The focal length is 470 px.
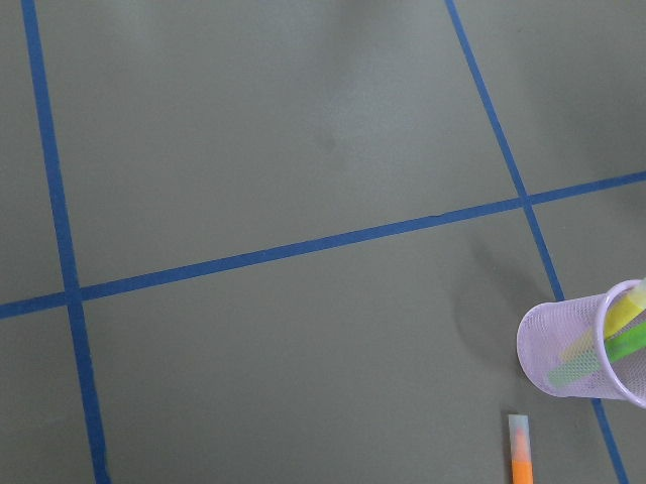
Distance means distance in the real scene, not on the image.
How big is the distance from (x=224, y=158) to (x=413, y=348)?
0.726ft

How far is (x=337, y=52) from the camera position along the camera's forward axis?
0.439 m

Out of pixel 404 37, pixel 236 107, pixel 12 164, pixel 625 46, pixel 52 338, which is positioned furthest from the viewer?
pixel 625 46

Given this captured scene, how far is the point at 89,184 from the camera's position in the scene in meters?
0.360

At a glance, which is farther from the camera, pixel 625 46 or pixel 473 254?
pixel 625 46

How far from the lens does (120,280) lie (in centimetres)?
34.8

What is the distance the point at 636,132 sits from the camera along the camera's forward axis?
49.9cm

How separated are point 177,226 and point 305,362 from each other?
14.6 cm

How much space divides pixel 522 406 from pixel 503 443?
0.035 metres

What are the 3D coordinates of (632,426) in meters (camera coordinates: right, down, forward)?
(0.275, 0.162, 0.413)

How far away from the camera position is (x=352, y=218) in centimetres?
40.2

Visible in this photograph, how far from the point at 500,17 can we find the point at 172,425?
500 mm

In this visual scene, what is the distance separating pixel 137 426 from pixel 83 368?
0.056 m

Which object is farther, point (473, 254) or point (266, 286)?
point (473, 254)

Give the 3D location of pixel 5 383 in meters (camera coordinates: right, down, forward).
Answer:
(-0.215, 0.095, 0.315)

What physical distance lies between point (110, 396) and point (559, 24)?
56.8 cm

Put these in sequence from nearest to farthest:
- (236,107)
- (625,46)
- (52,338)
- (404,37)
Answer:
(52,338) → (236,107) → (404,37) → (625,46)

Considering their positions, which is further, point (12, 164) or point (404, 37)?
point (404, 37)

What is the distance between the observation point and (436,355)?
389 mm

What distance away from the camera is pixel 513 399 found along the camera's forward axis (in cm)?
39.4

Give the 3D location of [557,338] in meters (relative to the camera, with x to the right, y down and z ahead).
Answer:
(0.186, 0.075, 0.370)

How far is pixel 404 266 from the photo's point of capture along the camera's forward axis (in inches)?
15.81

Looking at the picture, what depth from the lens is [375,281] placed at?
39.2 centimetres
